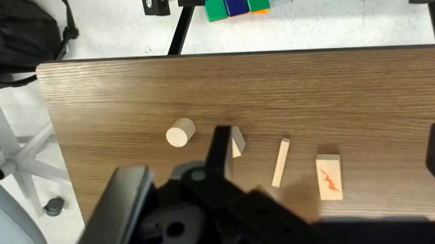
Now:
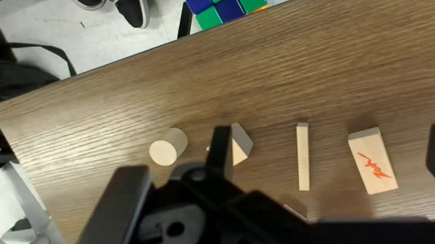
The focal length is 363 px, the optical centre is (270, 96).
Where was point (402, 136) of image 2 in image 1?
[354, 164]
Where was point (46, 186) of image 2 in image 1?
[65, 135]
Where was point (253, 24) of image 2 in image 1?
[268, 61]
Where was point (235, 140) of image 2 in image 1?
[234, 139]
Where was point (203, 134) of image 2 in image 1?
[208, 128]
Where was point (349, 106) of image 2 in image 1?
[322, 135]
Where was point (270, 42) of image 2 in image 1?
[277, 76]
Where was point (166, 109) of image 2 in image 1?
[184, 104]
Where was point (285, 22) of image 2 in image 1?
[292, 66]
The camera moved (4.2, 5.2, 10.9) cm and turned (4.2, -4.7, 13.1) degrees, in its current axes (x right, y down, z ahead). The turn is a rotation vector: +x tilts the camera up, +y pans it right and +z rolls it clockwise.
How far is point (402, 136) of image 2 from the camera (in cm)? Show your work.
Match in image 1: (354, 164)
Lens distortion: small
Without the rotation = (354, 164) rotated by (-4.2, 4.7, -13.1) degrees = (404, 169)
Disparity in y = 169 - 136 = 33 px
Pixels from centre = 169 - 96 = 73 px
Depth = (focal length * move down - pixels from centre * move ahead) / disparity = (363 * 5.2 - 73 * 10.9) / 33 = (1887.6 - 795.7) / 33 = 1091.9 / 33 = 33.1 cm
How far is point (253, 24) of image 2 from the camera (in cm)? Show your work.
Match in image 1: (268, 61)
Lens distortion: small
Without the rotation = (268, 61) rotated by (-4.2, 4.7, -13.1) degrees = (293, 85)
Disparity in y = 85 - 24 = 61 px
Pixels from centre = 85 - 96 = -11 px
Depth = (focal length * move down - pixels from centre * move ahead) / disparity = (363 * 5.2 - (-11) * 10.9) / 61 = (1887.6 - (-119.9)) / 61 = 2007.5 / 61 = 32.9 cm
